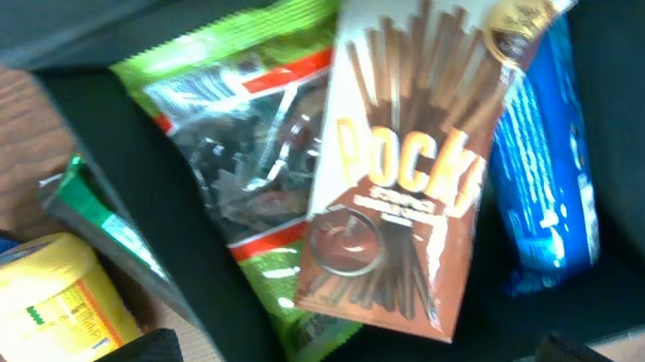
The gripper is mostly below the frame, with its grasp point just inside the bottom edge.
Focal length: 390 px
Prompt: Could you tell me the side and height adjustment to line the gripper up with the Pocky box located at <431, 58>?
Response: 2.7 cm to the right, 6.2 cm up.

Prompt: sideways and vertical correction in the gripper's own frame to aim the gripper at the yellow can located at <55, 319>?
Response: 14.6 cm to the left, 5.7 cm down.

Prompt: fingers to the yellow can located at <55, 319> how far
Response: 17.4 cm.

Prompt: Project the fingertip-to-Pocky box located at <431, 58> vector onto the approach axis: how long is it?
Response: 6.8 cm.

